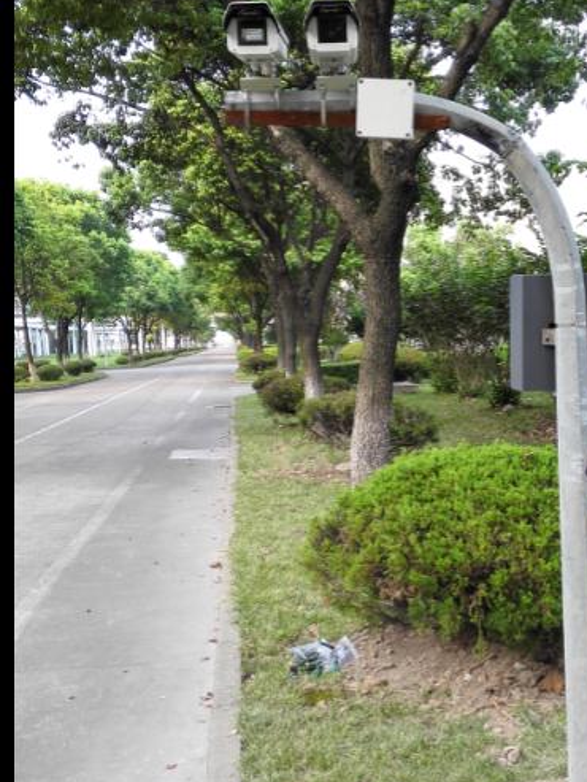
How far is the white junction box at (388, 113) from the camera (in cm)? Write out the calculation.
Edge pixels: (385, 79), (385, 140)
Physical size ~ 21.7 cm
Size in pixels = 140 - 79 = 61 px
Focal length ~ 930 px
Distance from the camera = focal length * physical size / size in pixels = 930 * 21.7 / 61 = 330.8 cm
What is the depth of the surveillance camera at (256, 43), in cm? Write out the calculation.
Edge pixels: (256, 1), (256, 74)
Physical size ~ 26.8 cm
Size in pixels = 74 - 1 = 73 px
Distance from the camera = focal length * physical size / size in pixels = 930 * 26.8 / 73 = 341.4 cm
